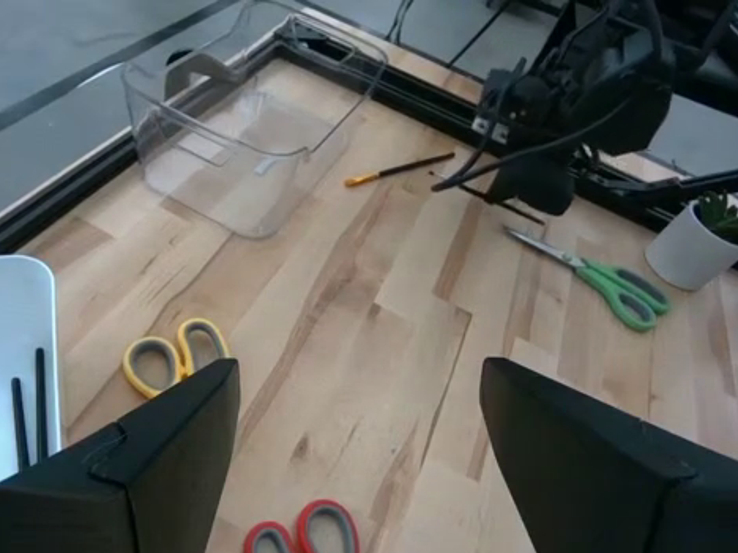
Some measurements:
**Question:** Is the yellow scissors to the right or left of the gripper in the image?
[a] left [b] right
**Answer:** a

**Question:** Does pushing the gripper 10 cm ahead make its fingertips overshoot the yellow scissors?
[a] No [b] Yes
**Answer:** a

